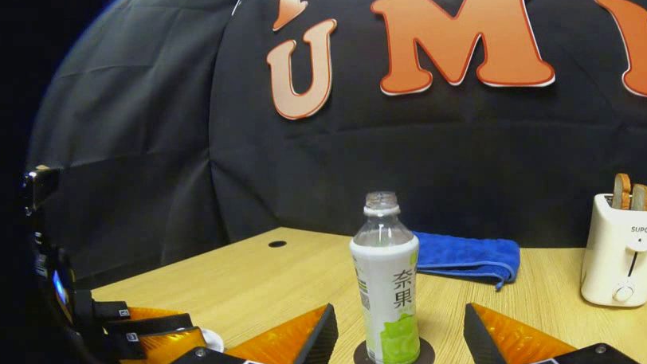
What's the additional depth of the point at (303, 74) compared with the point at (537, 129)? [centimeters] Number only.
38.1
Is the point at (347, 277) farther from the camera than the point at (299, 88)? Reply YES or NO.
NO.
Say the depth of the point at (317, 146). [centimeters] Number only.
69.8
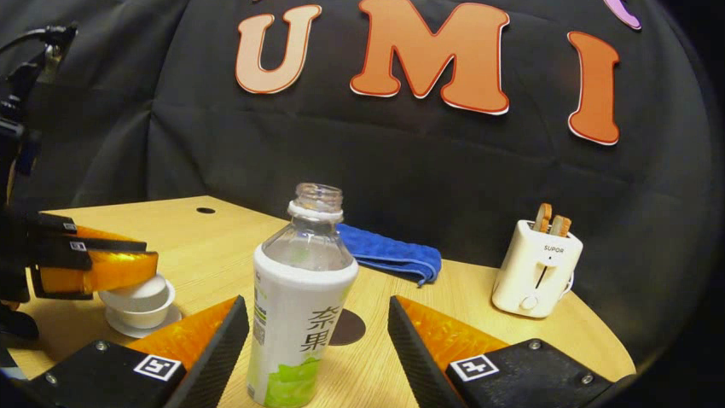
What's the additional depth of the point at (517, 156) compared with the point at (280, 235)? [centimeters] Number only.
36.6
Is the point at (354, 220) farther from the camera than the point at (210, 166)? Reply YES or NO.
NO.
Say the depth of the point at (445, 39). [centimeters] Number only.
49.5
